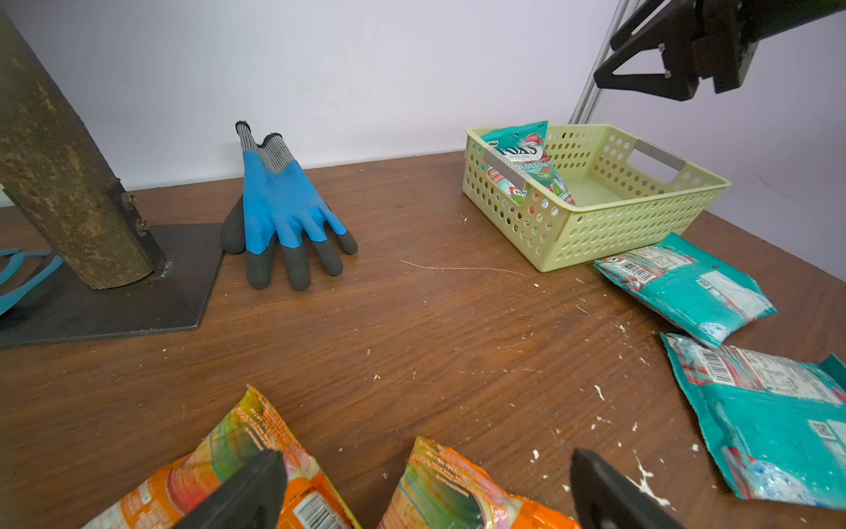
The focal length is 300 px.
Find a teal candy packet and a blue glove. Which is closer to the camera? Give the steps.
Teal candy packet: pixel (768, 404), depth ≈ 23.6 cm
Blue glove: pixel (280, 210), depth ≈ 32.3 cm
Depths: 23.6 < 32.3
Closer to the camera: teal candy packet
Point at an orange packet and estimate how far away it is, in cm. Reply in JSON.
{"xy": [251, 430], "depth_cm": 18.2}
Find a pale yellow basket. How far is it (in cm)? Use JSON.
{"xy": [630, 210], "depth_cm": 31.9}
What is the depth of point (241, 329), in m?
0.250
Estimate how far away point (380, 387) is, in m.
0.229
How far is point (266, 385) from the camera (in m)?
0.220
